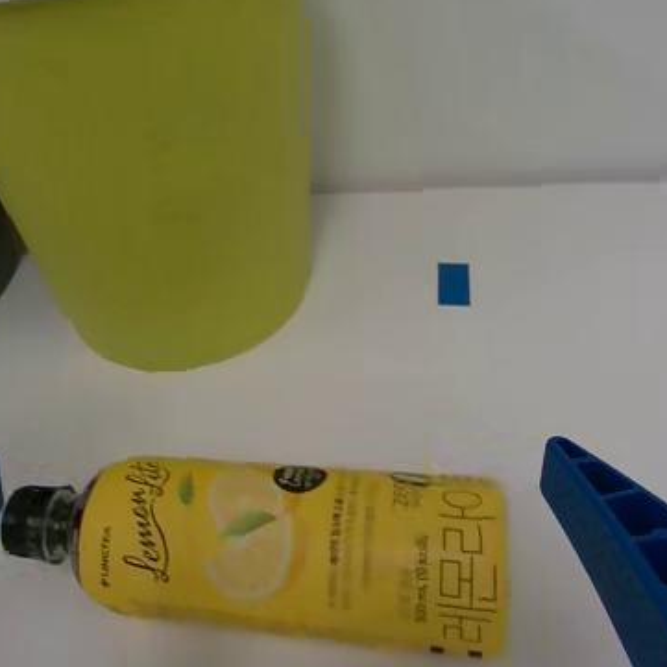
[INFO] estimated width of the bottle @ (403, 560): 59 millimeters
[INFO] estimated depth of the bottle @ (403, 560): 252 millimeters
